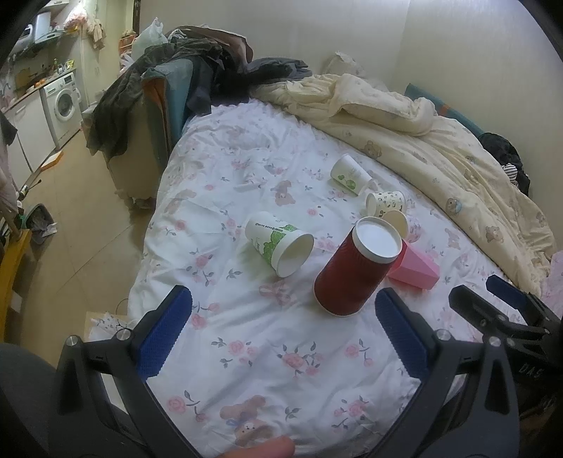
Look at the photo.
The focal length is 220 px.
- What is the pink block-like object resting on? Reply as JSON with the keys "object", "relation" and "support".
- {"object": "pink block-like object", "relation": "on", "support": "floral bed sheet"}
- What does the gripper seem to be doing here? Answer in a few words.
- Reaching for small objects on a bed
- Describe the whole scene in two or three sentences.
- A black gripper with blue-grey pads reaches over a bed covered with a floral sheet, where several small objects are grouped together. A cream duvet is pushed to one side, and dark clothes are piled over something at the far end of the bed. In the background there is a tiled floor and a white front-loading washing machine.
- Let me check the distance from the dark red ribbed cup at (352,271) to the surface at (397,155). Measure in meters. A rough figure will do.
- 0.46 m
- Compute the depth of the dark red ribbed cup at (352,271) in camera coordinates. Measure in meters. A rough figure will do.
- 0.23 m
